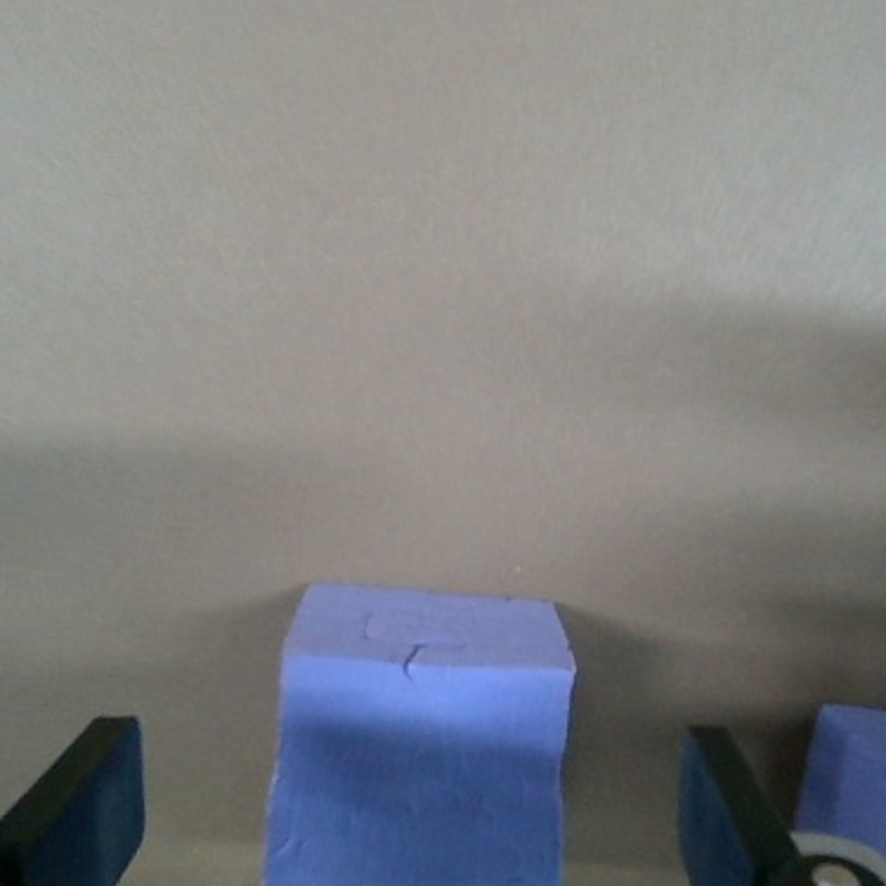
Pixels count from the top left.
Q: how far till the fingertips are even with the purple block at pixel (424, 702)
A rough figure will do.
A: 9 mm
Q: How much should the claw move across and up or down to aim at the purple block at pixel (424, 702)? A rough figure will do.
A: right: 2 mm and up: 9 mm
